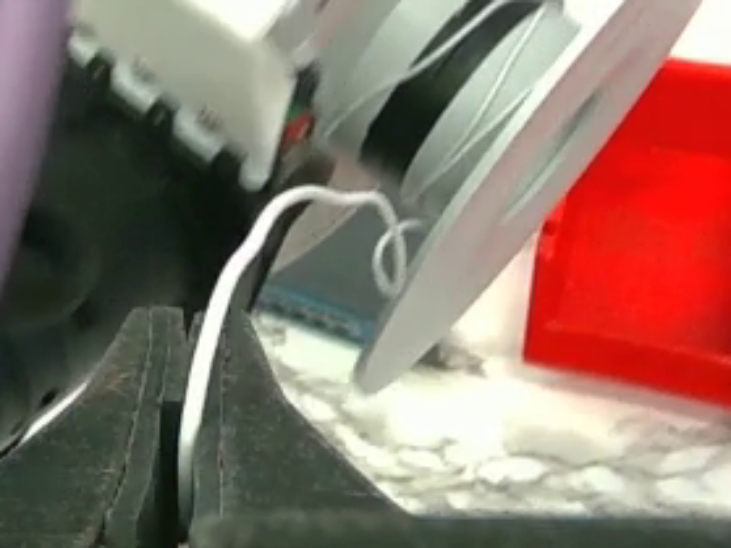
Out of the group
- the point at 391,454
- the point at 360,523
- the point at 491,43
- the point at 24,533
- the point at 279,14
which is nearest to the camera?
the point at 360,523

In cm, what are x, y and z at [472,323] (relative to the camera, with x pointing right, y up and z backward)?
(6.2, -2.9, -62.4)

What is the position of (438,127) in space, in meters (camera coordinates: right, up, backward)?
(0.022, 0.045, -0.320)

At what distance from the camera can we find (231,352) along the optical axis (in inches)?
4.73

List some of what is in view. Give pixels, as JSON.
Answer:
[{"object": "spool", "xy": [548, 90]}, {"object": "white cable", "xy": [247, 260]}]

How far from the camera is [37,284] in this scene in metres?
0.190

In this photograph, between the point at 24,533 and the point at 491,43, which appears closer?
the point at 24,533

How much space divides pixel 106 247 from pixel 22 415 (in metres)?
0.037

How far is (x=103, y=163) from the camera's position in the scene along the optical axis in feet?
0.676

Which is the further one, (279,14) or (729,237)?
(729,237)

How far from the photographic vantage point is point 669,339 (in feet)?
1.964

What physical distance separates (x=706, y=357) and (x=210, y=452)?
0.494 meters

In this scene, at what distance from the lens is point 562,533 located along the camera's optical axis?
0.035m

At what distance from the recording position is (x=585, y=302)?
24.24 inches

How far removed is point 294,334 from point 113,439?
54.6 cm

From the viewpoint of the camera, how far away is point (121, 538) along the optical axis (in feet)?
0.233

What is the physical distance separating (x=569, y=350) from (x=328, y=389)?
0.142 metres

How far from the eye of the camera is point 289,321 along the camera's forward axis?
0.642m
